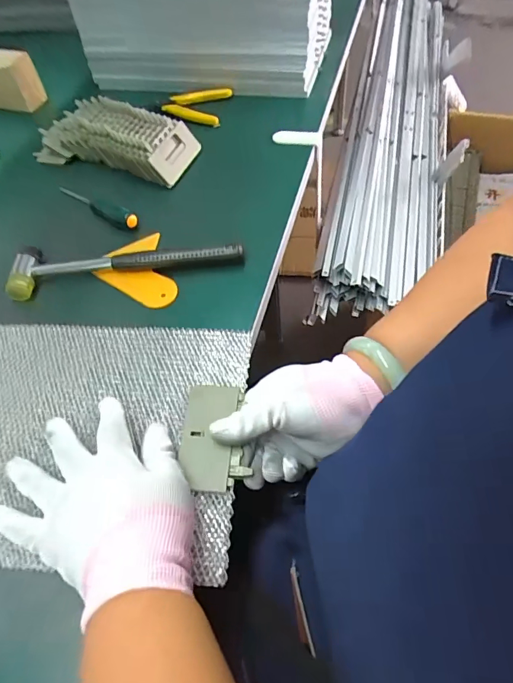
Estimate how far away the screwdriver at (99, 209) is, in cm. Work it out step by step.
Edges: (59, 189), (138, 224)
Real size across the view ≈ 10.2 cm
Apparent size = sqrt((138 - 59)^2 + (224 - 189)^2) = 86 px
Focal length ≈ 430 px
Distance = focal length * real size / apparent size = 430 * 10.2 / 86 = 51.0 cm
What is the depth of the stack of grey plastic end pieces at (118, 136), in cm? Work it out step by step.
Edges: (40, 129), (194, 159)
Real size across the view ≈ 20.4 cm
Apparent size = sqrt((194 - 40)^2 + (159 - 129)^2) = 157 px
Distance = focal length * real size / apparent size = 430 * 20.4 / 157 = 55.9 cm
